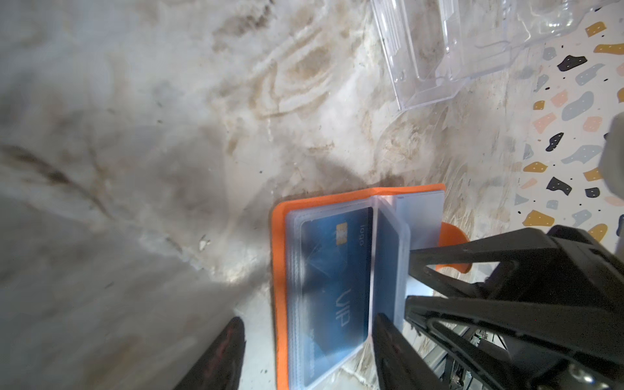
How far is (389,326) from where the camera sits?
84 mm

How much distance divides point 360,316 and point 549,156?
0.707 meters

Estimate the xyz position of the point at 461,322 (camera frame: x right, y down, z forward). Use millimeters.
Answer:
(77, 56, 111)

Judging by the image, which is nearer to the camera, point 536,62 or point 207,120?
point 207,120

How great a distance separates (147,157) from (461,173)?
0.973 feet

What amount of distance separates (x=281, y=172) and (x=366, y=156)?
64 mm

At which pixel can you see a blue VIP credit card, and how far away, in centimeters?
[334, 280], 12.2 centimeters

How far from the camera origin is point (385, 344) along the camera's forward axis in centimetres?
7.7

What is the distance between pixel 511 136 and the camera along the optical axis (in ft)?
1.310

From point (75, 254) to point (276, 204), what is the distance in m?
0.066

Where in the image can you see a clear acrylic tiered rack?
[439, 50]

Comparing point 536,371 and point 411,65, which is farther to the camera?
point 411,65

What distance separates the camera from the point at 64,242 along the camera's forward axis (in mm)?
60

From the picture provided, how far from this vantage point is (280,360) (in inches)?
4.57

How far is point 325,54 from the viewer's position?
10.7 cm

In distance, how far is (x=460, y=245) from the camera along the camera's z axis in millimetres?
140

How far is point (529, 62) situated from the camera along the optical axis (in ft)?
1.361

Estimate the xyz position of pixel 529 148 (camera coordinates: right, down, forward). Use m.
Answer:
(0.566, -0.137, 0.561)

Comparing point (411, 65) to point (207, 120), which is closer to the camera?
point (207, 120)
